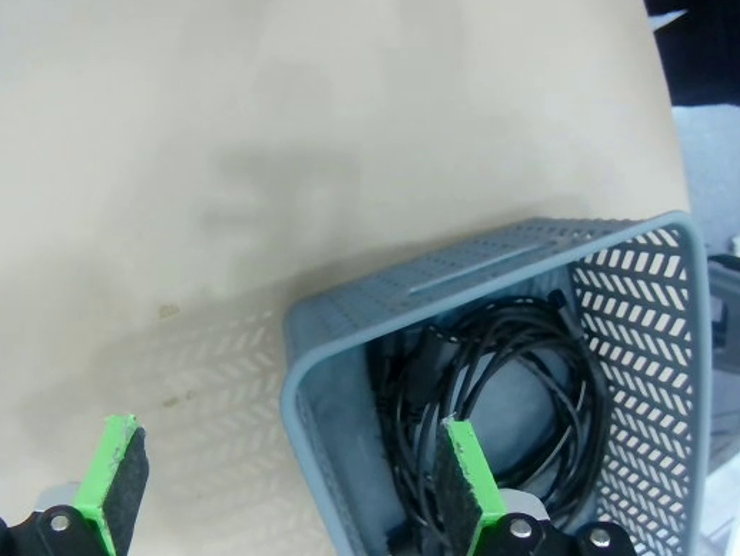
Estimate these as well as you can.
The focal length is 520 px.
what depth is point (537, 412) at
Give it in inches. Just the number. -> 14.4
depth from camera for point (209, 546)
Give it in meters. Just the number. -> 0.325
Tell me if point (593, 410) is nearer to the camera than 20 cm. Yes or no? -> no
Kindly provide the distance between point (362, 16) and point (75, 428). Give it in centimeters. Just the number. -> 31.9
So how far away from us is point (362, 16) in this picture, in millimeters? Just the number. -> 294
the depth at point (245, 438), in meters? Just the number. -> 0.319
